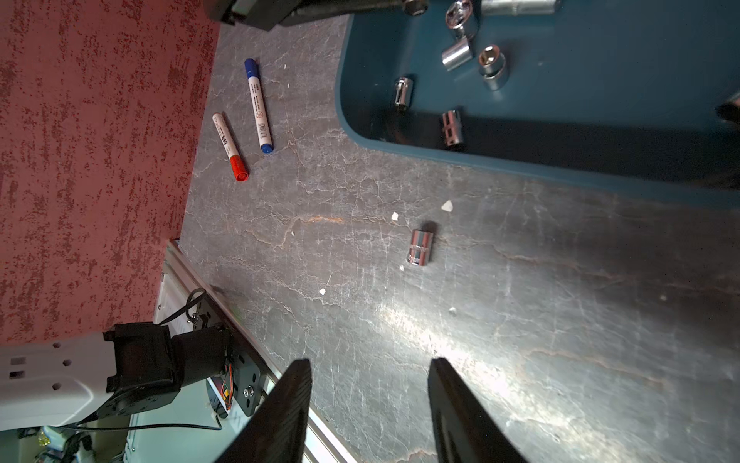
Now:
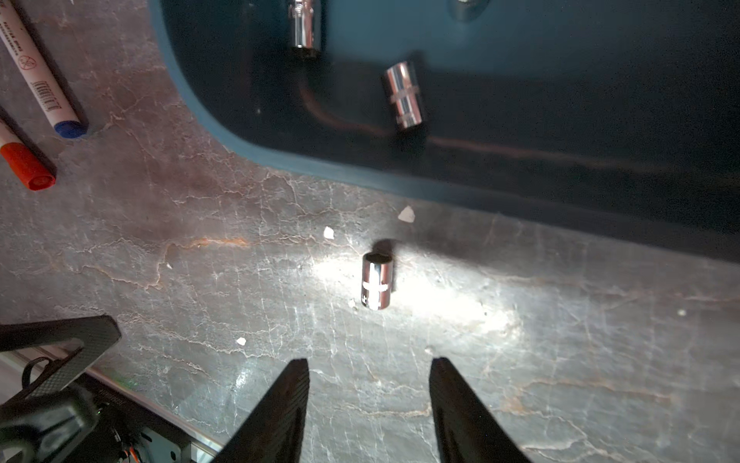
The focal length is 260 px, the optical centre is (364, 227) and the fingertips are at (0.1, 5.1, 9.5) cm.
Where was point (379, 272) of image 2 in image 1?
[422, 238]
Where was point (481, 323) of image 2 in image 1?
[494, 292]
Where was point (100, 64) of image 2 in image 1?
[291, 116]
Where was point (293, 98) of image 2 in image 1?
[389, 132]
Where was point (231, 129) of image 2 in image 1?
[357, 132]
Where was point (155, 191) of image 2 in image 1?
[298, 185]
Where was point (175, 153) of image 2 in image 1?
[316, 163]
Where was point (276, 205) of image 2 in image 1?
[365, 196]
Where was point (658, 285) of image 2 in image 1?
[639, 271]
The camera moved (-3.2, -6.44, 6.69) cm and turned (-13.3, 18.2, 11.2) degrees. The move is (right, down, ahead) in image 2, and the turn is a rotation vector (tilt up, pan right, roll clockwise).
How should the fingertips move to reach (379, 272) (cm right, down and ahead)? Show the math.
In image 1: (422, 238)
Lens distortion: small
Without the rotation = (422, 238) rotated by (13.3, -18.2, -11.2) degrees = (334, 174)
Shift in y = 174 - 272 = -98 px
Pixels from centre = 174 - 227 = -53 px
Depth = (focal length * move down - pixels from centre * move ahead) / shift = (260 * (-6.44) - (-53) * 6.69) / (-98) = (-1674.4 - (-354.57)) / (-98) = -1319.83 / (-98) = 13.5 cm
Right of the camera = (x - centre x) * depth / focal length = (379 - 364) * 13.5 / 260 = 0.8 cm
Down from the camera = (y - centre y) * depth / focal length = (272 - 227) * 13.5 / 260 = 2.3 cm
Offset = (right, down, depth) - fingertips = (0.8, 2.3, 13.5) - (0.1, 5.1, 9.5) = (0.7, -2.8, 4.0) cm
Between the fingers? no
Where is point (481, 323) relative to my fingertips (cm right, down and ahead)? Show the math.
In image 1: (494, 292)
Lens distortion: small
Without the rotation = (494, 292) rotated by (13.3, -18.2, -11.2) degrees = (404, 211)
Shift in y = 211 - 323 = -112 px
Pixels from centre = 211 - 227 = -16 px
Depth = (focal length * move down - pixels from centre * move ahead) / shift = (260 * (-6.44) - (-16) * 6.69) / (-112) = (-1674.4 - (-107.04)) / (-112) = -1567.36 / (-112) = 14.0 cm
Right of the camera ~ 6.3 cm
Down from the camera ~ 4.8 cm
Offset = (right, down, depth) - fingertips = (6.3, 4.8, 14.0) - (0.1, 5.1, 9.5) = (6.2, -0.3, 4.5) cm
Between the fingers? no
